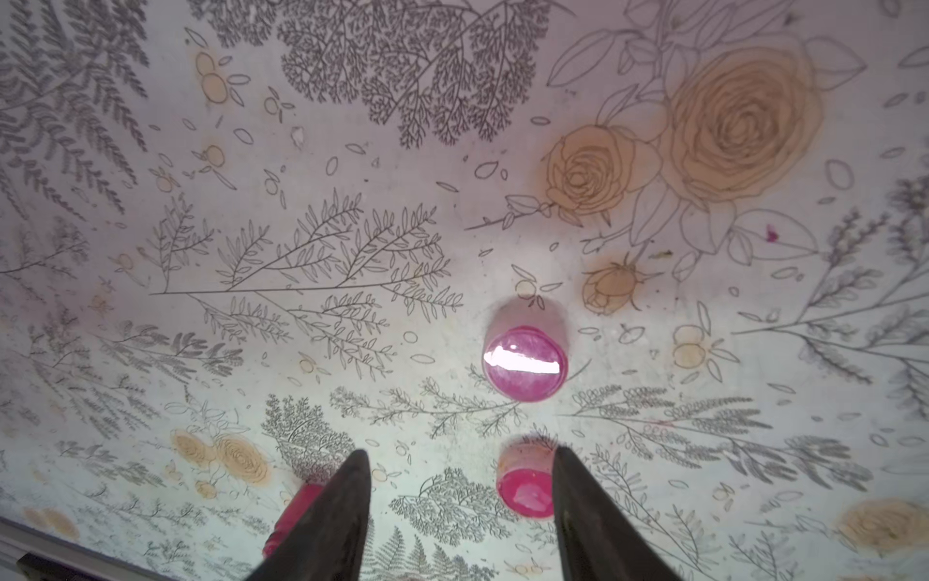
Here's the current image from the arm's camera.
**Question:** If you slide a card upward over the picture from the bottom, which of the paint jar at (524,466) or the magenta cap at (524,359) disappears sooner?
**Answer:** The paint jar.

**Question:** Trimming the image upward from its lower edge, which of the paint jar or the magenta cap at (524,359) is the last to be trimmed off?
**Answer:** The magenta cap.

